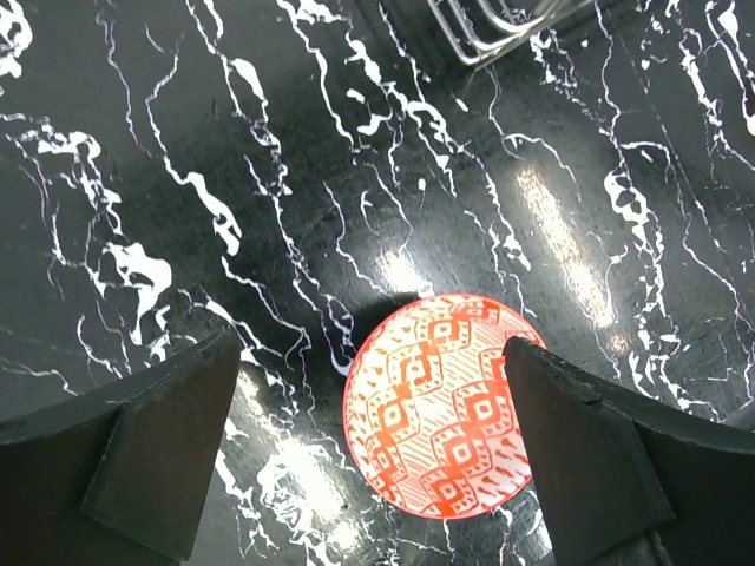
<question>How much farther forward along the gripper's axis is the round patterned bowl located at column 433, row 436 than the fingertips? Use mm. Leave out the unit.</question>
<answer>20</answer>
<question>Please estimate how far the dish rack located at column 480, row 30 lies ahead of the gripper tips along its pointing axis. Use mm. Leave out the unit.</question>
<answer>243</answer>
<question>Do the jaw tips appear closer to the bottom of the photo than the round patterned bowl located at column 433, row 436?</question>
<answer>no</answer>
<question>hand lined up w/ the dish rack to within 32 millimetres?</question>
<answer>no</answer>
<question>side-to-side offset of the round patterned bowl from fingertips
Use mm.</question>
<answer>32 right</answer>
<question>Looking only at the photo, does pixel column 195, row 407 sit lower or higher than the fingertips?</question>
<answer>lower</answer>
